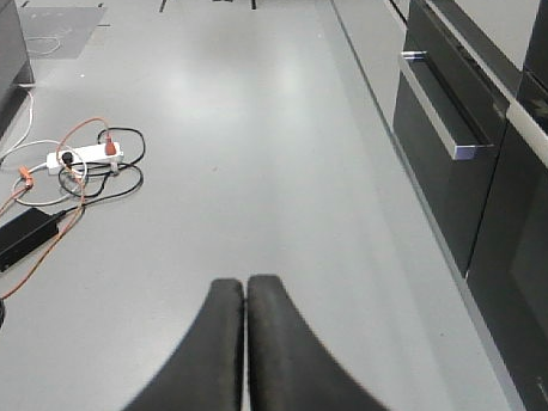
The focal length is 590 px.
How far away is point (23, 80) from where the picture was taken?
2.077 meters

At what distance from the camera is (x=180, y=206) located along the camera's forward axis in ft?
5.208

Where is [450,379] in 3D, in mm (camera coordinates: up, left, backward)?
(-331, -335, -1178)

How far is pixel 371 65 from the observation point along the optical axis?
202.4 centimetres

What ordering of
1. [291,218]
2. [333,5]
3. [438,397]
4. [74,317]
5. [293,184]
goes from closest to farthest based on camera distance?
[438,397] < [74,317] < [291,218] < [293,184] < [333,5]

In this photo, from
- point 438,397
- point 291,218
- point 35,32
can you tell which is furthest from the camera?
point 35,32

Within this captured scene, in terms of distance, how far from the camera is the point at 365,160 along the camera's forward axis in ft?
5.798

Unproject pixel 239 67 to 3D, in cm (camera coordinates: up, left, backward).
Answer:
(54.1, 13.3, -228.4)

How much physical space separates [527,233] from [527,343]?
0.186 m

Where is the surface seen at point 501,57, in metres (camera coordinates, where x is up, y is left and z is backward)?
(0.248, -0.381, -1.004)

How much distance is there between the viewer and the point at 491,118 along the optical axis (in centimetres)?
105.3

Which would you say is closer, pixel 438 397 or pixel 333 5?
pixel 438 397

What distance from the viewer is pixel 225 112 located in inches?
78.75

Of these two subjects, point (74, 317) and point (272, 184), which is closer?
point (74, 317)

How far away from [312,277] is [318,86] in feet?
3.213

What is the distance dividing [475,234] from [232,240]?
0.578 m

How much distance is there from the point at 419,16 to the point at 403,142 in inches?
14.11

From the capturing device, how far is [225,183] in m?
1.672

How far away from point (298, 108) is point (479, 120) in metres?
0.979

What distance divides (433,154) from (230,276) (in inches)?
21.69

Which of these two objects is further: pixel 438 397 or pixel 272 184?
pixel 272 184

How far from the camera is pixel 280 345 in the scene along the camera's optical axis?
0.090 metres

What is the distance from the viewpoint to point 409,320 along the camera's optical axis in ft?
4.232
